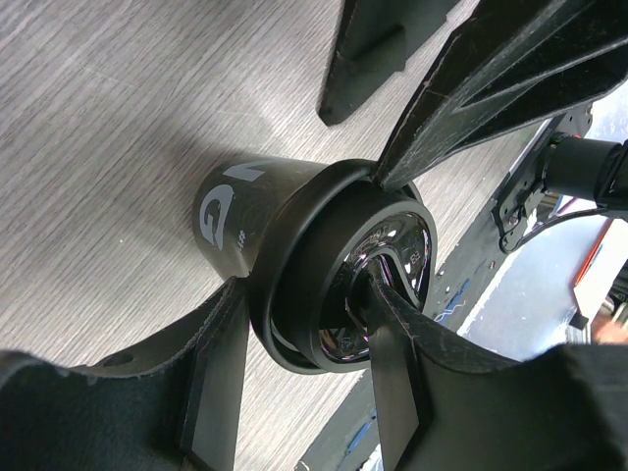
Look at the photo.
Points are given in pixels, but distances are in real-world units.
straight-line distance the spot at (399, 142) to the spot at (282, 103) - 11 cm
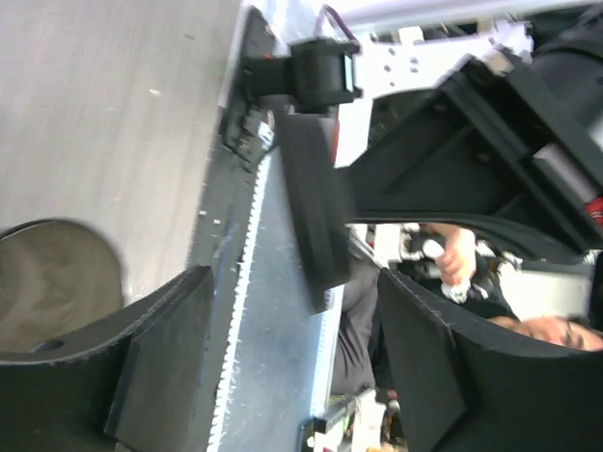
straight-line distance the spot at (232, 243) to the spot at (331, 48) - 26 cm
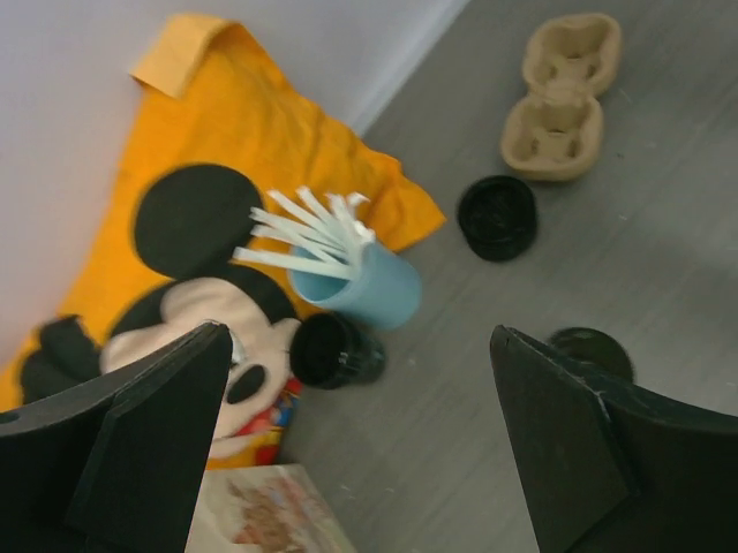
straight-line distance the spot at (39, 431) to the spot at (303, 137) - 56 cm
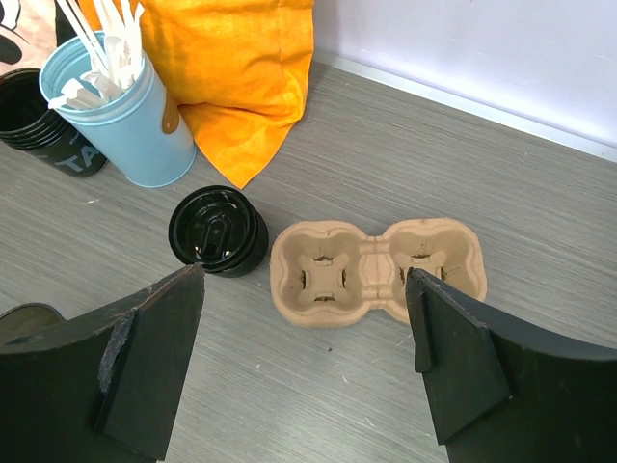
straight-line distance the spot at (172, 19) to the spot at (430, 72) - 35 cm
